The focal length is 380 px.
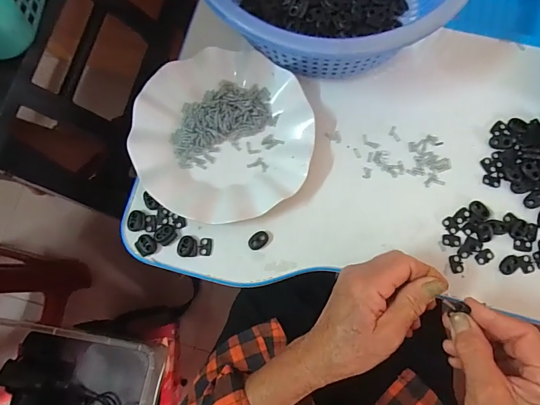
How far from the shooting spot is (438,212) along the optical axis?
1.232ft

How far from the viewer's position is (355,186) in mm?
390

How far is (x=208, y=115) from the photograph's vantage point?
15.70 inches

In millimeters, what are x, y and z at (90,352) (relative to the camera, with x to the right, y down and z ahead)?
(-319, 270, 681)

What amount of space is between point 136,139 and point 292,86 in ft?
0.56

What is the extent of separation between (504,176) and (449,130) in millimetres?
74

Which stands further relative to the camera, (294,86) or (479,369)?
(294,86)

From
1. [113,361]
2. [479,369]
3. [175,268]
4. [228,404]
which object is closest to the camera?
[479,369]

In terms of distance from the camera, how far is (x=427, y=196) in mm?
381

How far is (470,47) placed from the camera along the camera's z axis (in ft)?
1.36

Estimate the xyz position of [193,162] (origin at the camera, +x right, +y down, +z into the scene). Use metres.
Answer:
(-0.080, -0.042, 0.403)

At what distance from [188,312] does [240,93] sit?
759mm

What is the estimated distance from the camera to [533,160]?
0.37m

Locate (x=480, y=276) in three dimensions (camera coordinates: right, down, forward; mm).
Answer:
(209, 73, 358)

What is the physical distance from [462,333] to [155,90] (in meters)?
0.37

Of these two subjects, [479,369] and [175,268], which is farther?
[175,268]

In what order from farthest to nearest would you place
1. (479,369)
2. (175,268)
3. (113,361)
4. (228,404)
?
1. (113,361)
2. (175,268)
3. (228,404)
4. (479,369)

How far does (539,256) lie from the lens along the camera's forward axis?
358mm

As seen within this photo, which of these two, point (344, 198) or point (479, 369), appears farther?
point (344, 198)

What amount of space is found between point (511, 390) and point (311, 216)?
21.9 centimetres

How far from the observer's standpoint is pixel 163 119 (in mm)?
411

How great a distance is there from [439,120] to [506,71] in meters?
0.10

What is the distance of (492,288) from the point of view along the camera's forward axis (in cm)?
35.4
